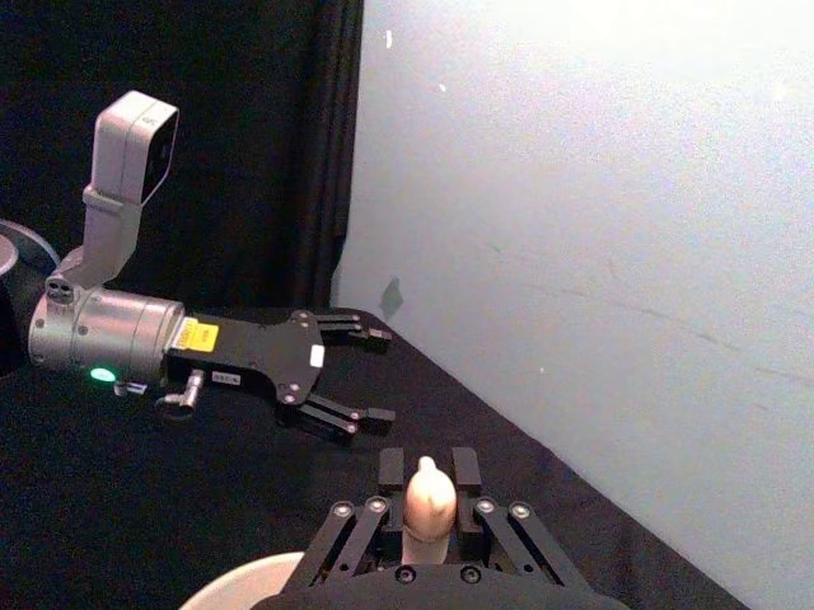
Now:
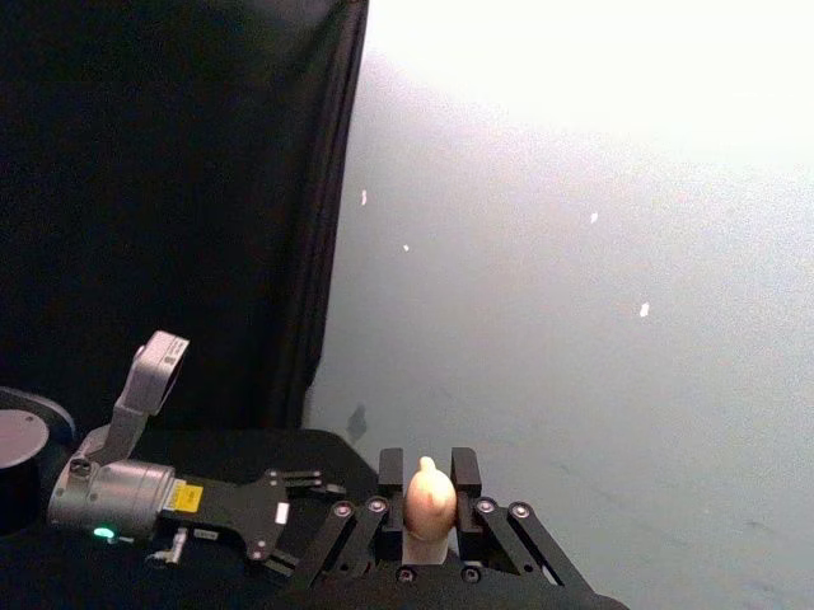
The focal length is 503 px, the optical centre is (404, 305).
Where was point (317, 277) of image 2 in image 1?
[338, 141]
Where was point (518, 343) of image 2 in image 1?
[589, 172]
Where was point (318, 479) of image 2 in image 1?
[358, 324]
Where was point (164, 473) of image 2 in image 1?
[168, 307]
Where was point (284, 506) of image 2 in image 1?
[319, 349]
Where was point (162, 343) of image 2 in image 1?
[138, 102]
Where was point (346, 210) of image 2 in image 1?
[368, 58]
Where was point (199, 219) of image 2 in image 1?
[199, 70]
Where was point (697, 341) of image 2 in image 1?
out of view
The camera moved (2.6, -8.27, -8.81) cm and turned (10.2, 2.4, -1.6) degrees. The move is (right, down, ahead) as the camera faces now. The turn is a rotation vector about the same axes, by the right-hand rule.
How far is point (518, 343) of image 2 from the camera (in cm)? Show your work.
Match in image 1: (589, 172)
Lens distortion: small
Corrected for the turn = (589, 172) rotated by (-10.2, -2.4, 1.6) degrees = (563, 270)
Disparity in y = 270 - 343 = -73 px
Pixels from centre = 270 - 305 = -35 px
Depth = (focal length × move down - pixels from centre × move ahead) / disparity = (503 × (-8.27) - (-35) × (-8.81)) / (-73) = (-4159.81 - 308.35) / (-73) = -4468.16 / (-73) = 61.2 cm
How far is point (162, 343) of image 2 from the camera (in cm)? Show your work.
Match in image 1: (138, 102)
Lens distortion: small
Corrected for the turn = (138, 102) rotated by (-10.2, -2.4, 1.6) degrees = (130, 190)
Disparity in y = 190 - 343 = -153 px
Pixels from centre = 190 - 305 = -115 px
Depth = (focal length × move down - pixels from centre × move ahead) / disparity = (503 × (-8.27) - (-115) × (-8.81)) / (-153) = (-4159.81 - 1013.15) / (-153) = -5172.96 / (-153) = 33.8 cm
